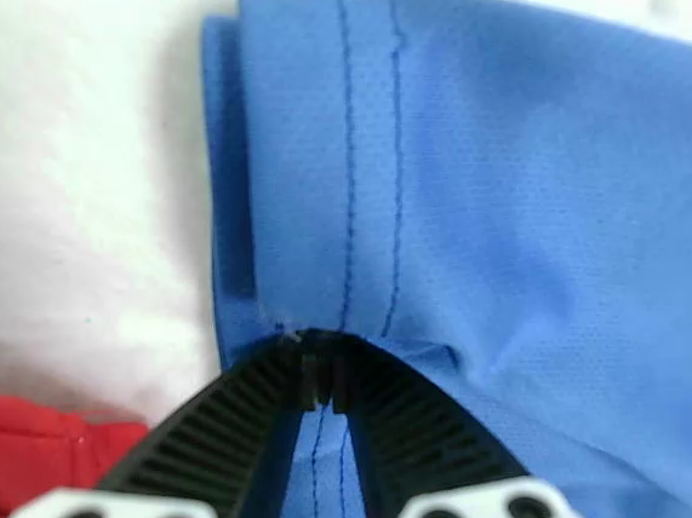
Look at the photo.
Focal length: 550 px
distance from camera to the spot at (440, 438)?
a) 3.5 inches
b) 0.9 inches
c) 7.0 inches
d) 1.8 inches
a
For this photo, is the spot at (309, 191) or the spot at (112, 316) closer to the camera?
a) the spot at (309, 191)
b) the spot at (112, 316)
a
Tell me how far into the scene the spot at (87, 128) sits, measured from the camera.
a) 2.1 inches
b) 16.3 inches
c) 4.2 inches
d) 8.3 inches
c
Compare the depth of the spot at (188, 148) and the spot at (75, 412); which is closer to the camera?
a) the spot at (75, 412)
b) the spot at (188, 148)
b
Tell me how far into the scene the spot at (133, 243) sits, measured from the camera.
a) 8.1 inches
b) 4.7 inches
b
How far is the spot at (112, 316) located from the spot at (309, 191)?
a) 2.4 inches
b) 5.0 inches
a
